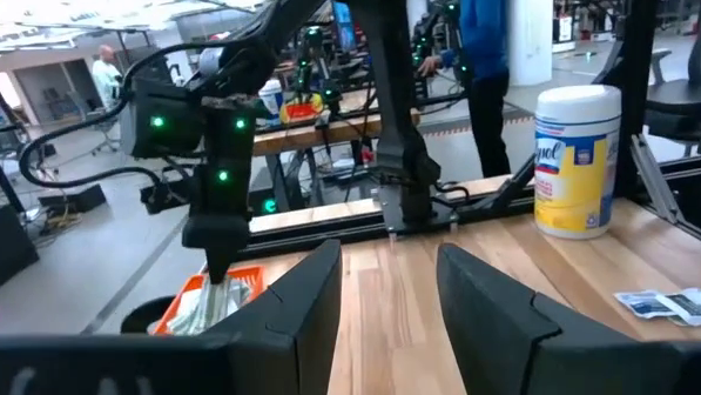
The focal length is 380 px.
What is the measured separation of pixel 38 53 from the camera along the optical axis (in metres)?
4.727

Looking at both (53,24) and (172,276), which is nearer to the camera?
(172,276)

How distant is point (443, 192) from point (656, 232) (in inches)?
12.75

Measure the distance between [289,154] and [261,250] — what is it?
4.596ft

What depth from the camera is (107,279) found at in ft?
8.300

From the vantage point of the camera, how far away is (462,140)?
3488mm

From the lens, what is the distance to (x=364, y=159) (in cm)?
306.2

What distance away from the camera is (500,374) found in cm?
7.0

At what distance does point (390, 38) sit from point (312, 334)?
547 mm

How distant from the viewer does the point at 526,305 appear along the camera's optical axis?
69 millimetres

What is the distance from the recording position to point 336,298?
0.091 metres

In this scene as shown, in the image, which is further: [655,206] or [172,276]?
[172,276]

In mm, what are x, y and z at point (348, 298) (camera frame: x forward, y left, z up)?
(537, 3, -141)

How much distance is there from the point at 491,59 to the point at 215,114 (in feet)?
5.888

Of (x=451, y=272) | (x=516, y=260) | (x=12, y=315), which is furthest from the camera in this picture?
(x=12, y=315)

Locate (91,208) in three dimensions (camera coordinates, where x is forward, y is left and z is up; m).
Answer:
(3.844, 2.593, -0.110)

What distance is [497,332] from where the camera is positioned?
2.78 inches

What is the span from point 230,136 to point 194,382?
39.2cm

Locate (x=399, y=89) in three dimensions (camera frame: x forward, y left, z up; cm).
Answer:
(58.2, -7.6, 16.5)

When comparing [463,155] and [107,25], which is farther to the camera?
[107,25]

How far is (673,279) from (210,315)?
56.7cm

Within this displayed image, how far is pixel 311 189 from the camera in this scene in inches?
105.15

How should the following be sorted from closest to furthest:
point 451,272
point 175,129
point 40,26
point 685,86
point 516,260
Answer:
point 451,272
point 175,129
point 516,260
point 685,86
point 40,26
